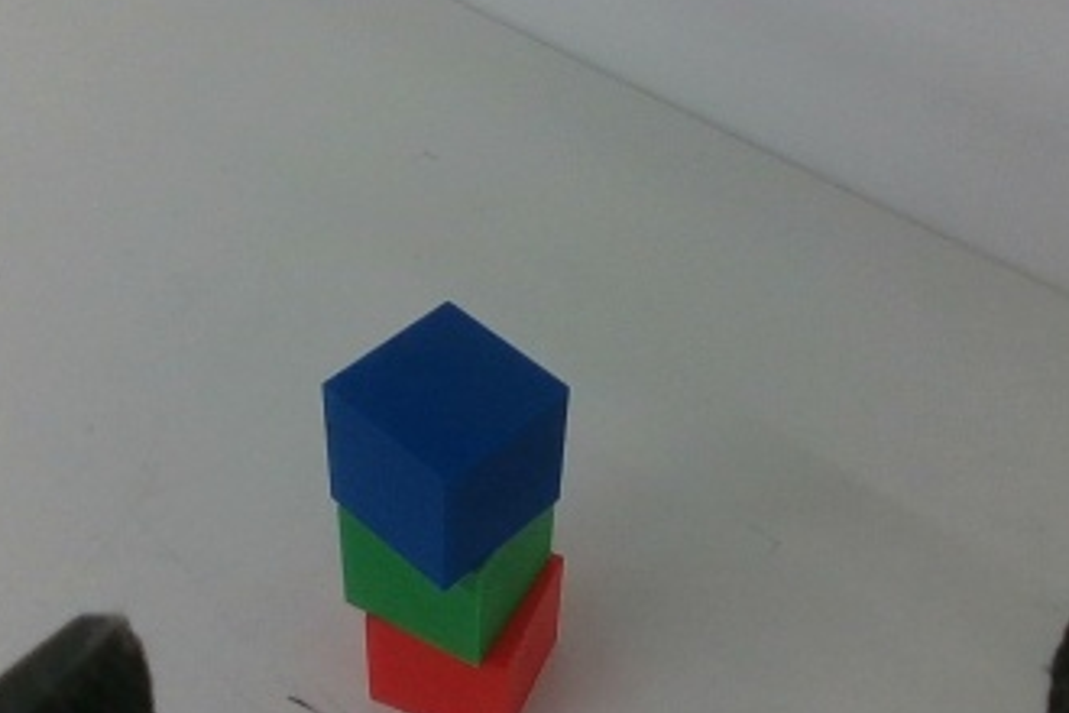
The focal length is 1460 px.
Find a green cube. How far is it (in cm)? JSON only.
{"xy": [458, 614], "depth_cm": 43.3}
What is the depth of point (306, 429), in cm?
58.3
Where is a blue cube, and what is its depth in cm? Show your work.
Position in the image: (445, 406)
Opposite edges: (370, 525), (516, 352)
Size in the image = √((516 − 370)² + (525 − 352)²) = 226 px
Actual size ≈ 6.4 cm
Depth = focal length × actual size / size in the image = 1460 × 6.4 / 226 = 41.3 cm
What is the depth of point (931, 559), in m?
0.55
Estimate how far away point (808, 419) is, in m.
0.60
